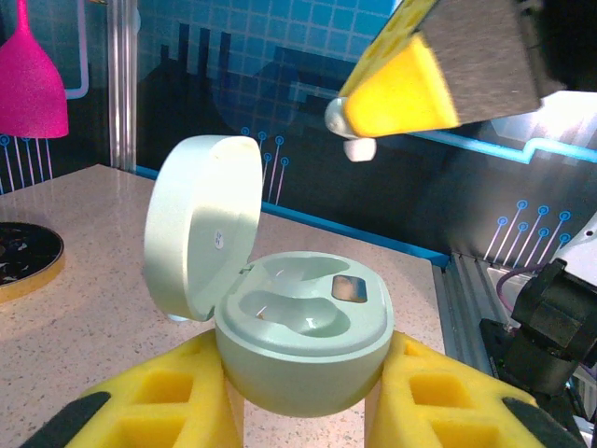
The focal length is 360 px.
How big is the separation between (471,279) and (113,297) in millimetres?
553

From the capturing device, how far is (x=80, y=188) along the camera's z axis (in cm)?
65.3

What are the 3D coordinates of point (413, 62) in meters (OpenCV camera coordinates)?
(0.038, -0.053, 0.119)

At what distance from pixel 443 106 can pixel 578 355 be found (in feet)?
1.14

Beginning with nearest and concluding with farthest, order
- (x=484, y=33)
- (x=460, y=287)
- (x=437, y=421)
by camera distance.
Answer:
(x=437, y=421)
(x=484, y=33)
(x=460, y=287)

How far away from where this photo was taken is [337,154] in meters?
0.70

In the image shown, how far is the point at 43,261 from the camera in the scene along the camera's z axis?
42.3cm

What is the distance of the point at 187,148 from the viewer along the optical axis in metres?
0.07

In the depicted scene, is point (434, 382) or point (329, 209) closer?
point (434, 382)

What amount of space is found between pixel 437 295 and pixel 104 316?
473mm

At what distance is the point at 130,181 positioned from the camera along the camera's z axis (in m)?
0.72

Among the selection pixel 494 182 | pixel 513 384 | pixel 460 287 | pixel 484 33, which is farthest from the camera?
pixel 494 182

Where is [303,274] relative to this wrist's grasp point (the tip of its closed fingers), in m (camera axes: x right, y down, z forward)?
(0.000, -0.021, 0.003)

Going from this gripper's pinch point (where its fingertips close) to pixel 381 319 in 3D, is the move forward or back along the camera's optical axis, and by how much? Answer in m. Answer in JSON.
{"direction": "back", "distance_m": 0.019}

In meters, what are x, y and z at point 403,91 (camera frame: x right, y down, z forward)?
(0.037, -0.046, 0.126)

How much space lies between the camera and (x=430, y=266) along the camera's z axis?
0.64 m

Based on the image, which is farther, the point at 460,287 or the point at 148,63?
the point at 148,63

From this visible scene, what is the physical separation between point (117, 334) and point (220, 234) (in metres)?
0.34

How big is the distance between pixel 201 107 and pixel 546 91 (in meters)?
0.69

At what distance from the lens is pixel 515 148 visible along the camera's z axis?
0.61 m

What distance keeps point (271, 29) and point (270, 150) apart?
0.22m

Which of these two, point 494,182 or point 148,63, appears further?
point 148,63

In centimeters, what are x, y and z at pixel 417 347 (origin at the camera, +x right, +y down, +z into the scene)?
(2.6, 2.7, 7.8)

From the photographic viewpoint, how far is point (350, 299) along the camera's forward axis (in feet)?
0.27

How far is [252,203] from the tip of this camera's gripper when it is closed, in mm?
47

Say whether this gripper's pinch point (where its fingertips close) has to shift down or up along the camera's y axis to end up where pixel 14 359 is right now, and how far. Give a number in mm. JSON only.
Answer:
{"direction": "down", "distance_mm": 89}

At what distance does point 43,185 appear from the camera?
2.073ft
